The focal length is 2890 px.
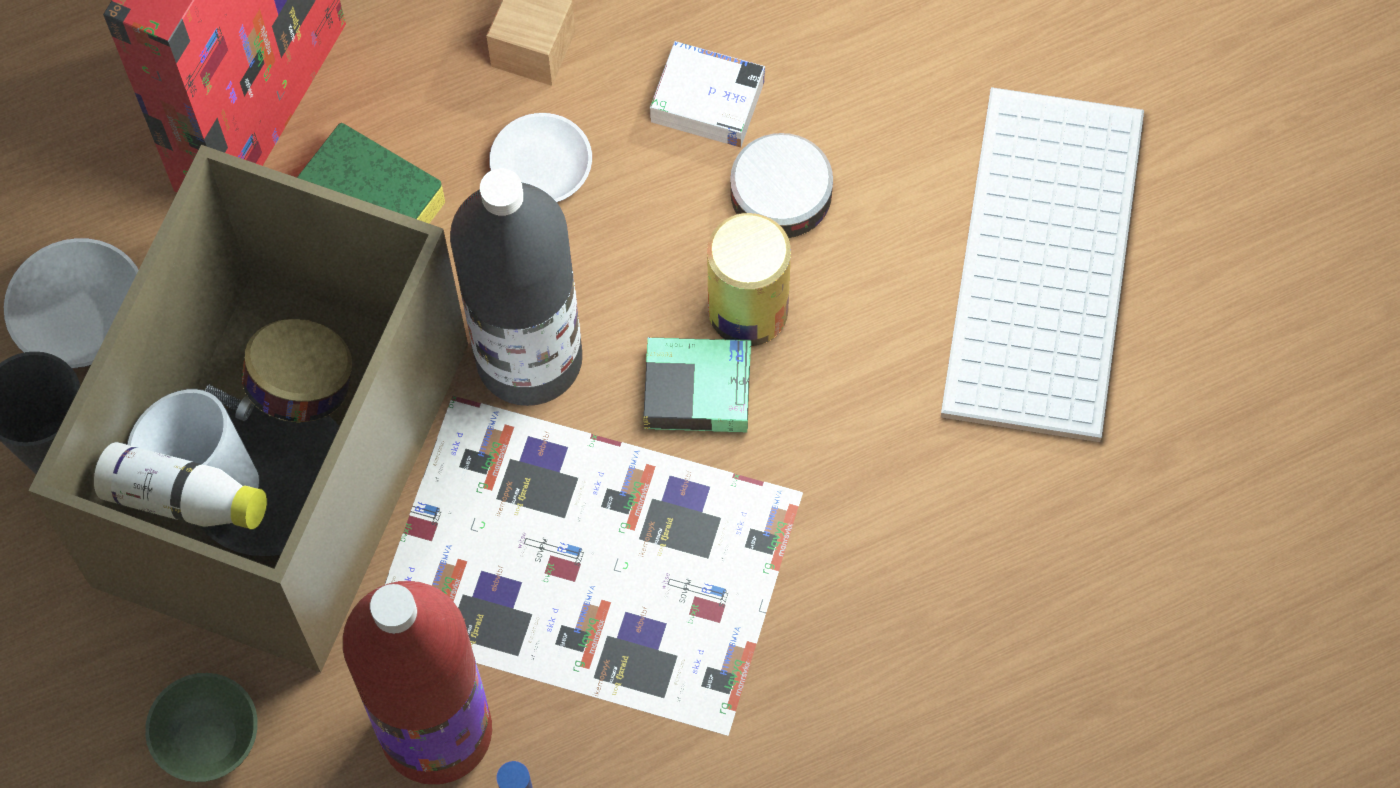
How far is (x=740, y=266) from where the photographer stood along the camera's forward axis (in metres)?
2.27

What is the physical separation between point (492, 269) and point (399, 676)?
31.8cm

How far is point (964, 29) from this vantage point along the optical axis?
2.48 meters

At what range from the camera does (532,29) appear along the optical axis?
95.49 inches

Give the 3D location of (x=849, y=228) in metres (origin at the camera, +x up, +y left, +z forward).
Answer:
(0.138, -0.125, 2.414)

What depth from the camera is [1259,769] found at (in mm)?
2235

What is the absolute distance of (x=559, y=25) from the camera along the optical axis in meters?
2.43

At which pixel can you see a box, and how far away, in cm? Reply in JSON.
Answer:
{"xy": [707, 94], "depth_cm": 243.1}

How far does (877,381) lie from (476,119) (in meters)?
0.41

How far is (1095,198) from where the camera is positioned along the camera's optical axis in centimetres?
240.3

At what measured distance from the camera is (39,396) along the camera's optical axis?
7.586 feet

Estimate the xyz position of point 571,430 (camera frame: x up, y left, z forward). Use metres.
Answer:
(-0.030, 0.104, 2.348)

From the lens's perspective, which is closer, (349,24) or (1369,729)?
(1369,729)

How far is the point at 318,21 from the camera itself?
2.43 m

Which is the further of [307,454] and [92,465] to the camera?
[307,454]

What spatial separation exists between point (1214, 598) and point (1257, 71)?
0.48 meters

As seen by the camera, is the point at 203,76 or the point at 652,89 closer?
the point at 203,76

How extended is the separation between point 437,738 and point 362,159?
0.53 meters
